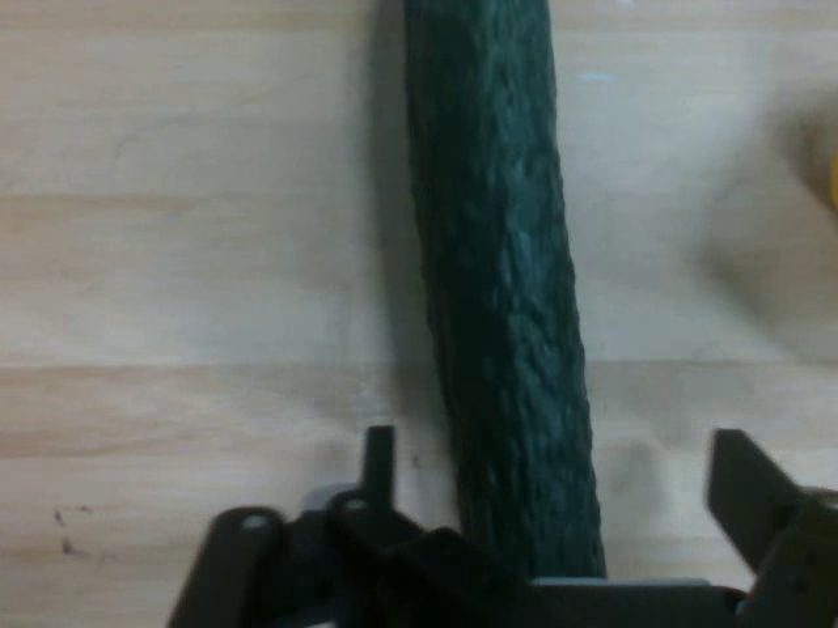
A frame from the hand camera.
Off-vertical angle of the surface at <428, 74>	36 degrees
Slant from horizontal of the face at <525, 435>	12 degrees
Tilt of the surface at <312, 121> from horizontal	0 degrees
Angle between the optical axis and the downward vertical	5 degrees
